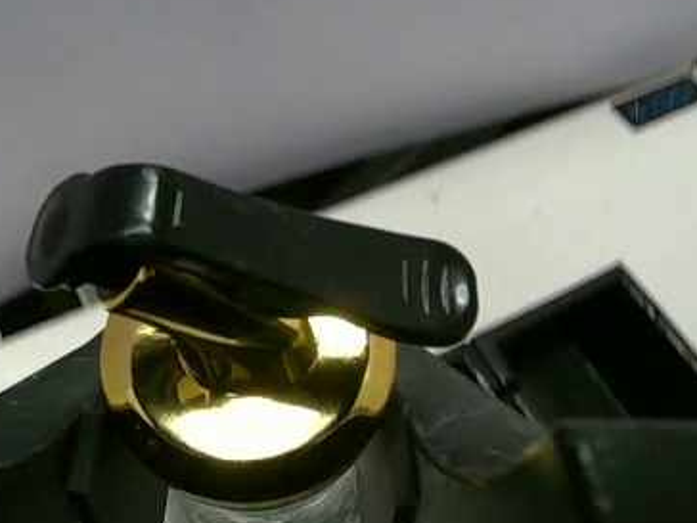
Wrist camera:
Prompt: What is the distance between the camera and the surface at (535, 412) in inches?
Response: 19.3 in

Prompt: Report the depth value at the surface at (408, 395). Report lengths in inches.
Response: 3.7 in

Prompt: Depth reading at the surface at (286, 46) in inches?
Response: 17.5 in

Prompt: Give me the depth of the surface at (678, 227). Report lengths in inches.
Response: 23.9 in

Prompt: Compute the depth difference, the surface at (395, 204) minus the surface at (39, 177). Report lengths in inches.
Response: 5.7 in

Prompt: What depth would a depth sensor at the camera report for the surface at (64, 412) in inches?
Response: 3.3 in

